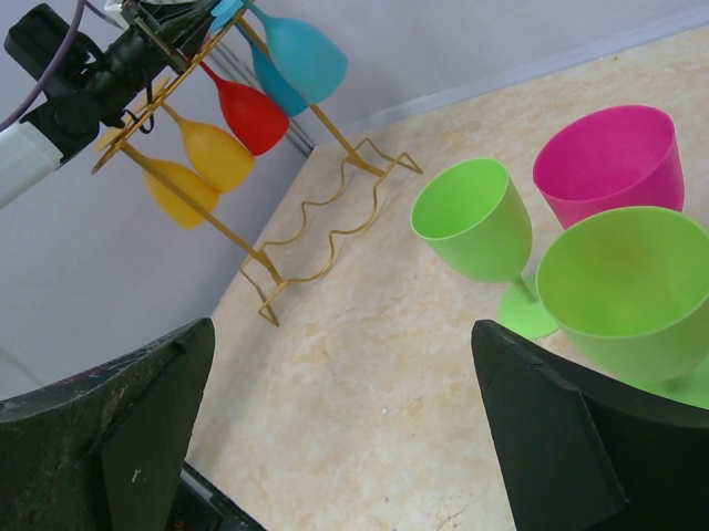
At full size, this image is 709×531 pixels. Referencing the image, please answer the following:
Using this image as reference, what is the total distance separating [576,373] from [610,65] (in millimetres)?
623

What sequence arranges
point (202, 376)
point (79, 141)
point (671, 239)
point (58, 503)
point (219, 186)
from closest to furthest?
1. point (58, 503)
2. point (202, 376)
3. point (671, 239)
4. point (79, 141)
5. point (219, 186)

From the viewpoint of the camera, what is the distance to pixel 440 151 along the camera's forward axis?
695 millimetres

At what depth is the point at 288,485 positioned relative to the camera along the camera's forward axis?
0.491 metres

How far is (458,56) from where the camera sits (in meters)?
0.722

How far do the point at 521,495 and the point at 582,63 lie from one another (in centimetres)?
66.2

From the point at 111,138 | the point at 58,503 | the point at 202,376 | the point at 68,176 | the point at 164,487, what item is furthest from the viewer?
the point at 68,176

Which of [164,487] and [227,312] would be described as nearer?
[164,487]

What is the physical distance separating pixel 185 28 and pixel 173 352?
525 millimetres

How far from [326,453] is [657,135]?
1.396 feet

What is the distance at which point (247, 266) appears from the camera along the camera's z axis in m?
0.892

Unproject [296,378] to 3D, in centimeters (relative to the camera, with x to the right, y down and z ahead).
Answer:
(-7.9, 15.0, 59.2)

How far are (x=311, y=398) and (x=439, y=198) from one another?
313mm

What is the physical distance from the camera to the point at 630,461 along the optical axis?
0.068 metres

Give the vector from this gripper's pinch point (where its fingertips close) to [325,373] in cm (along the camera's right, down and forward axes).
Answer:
(-3.4, 11.5, 41.3)

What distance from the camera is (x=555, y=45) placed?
63.5cm

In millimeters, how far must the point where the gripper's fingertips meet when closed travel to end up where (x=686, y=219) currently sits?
188

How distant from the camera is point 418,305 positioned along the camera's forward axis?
529 millimetres

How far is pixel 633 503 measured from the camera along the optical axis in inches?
2.69

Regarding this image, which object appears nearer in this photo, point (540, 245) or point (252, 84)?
point (540, 245)

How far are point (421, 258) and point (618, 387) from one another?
1.603 feet

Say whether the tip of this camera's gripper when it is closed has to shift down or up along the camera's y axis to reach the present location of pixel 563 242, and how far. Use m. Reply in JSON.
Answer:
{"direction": "up", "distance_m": 0.036}

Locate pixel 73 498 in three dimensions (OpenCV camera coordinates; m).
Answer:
(-0.048, 0.039, 0.074)

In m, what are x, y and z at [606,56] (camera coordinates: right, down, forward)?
(0.341, -0.287, 0.580)

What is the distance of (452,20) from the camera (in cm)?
67.4

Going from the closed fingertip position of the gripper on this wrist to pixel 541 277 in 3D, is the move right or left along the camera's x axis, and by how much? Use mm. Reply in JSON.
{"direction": "right", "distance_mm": 112}

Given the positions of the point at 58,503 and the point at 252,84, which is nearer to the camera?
the point at 58,503
